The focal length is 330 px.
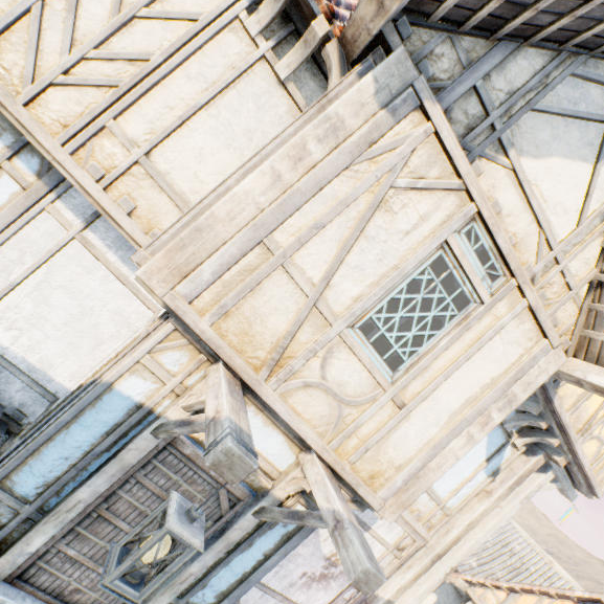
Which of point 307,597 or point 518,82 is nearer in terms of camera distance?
point 518,82

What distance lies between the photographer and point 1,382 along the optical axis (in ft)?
13.7

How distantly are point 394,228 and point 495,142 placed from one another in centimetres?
154

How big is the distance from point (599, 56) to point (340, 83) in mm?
2917

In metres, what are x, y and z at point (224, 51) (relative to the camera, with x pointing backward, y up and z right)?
(-3.66, 2.67, -0.84)

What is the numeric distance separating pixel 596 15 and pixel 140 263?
181 inches

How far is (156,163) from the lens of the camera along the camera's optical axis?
12.1 feet

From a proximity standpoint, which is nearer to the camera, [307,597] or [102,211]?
[102,211]

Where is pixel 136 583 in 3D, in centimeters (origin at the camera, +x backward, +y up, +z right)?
(-194, -171, -100)

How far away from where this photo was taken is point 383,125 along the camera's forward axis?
304 cm

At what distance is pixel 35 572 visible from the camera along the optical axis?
3129 mm

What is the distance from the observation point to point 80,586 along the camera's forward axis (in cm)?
328

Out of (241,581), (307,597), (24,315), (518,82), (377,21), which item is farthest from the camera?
(307,597)

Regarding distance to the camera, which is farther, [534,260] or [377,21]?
[534,260]

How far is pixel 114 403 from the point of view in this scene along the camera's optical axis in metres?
3.09

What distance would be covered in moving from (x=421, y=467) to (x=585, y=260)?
3.28 m

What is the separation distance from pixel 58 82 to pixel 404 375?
459 centimetres

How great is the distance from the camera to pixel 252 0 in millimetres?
3609

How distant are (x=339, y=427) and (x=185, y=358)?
5.80 feet

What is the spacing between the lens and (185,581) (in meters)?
3.50

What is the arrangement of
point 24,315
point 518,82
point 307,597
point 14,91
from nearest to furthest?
1. point 14,91
2. point 518,82
3. point 24,315
4. point 307,597

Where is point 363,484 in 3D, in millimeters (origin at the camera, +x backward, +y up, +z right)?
(-3737, -2064, 693)

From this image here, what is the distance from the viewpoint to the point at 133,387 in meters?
3.11
